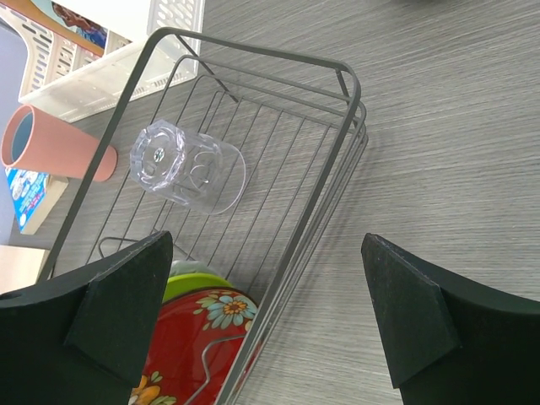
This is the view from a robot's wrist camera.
Looking at this photo, is pixel [288, 49] farther from the camera than pixel [323, 228]? (Y/N) -> Y.
Looking at this photo, is pixel [207, 157] farther from the camera than pixel [35, 96]? (Y/N) -> N.
Looking at this photo, is pixel [62, 29] farther from the camera than pixel [270, 294]? (Y/N) -> Y.
Let me know the depth of pixel [52, 366]. Measure in centimeters. -> About 7.0 cm.
